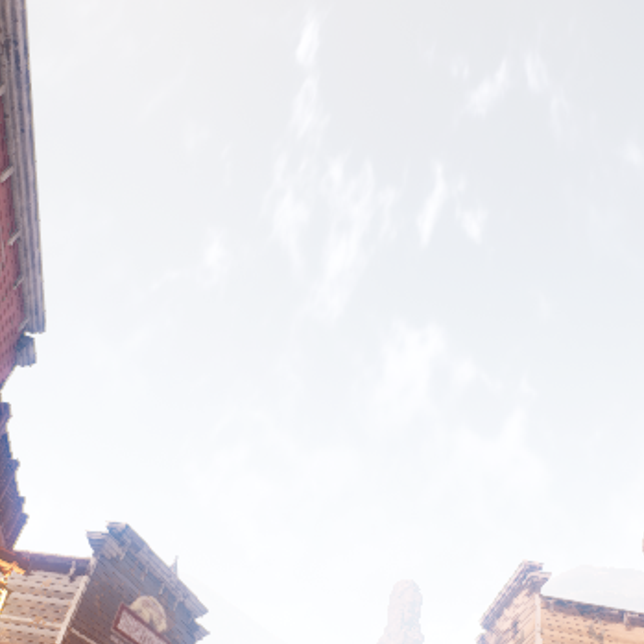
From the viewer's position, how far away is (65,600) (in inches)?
697

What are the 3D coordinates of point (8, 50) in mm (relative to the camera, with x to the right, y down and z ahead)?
(-6226, -5154, 12518)

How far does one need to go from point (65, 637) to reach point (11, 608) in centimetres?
237

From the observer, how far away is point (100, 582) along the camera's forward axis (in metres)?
18.8

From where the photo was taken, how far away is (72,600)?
57.8 feet

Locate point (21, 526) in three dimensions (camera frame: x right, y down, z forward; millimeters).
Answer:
(-6915, 4769, 12709)

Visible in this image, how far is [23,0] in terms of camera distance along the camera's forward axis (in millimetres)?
12175

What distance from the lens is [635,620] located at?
22785 millimetres

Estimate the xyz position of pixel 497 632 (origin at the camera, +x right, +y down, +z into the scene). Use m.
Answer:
(9.03, 16.17, 28.48)

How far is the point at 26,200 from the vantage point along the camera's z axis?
1532cm

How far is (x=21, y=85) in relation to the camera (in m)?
13.2

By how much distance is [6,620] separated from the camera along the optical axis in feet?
57.3

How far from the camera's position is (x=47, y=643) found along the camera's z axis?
16.7 m
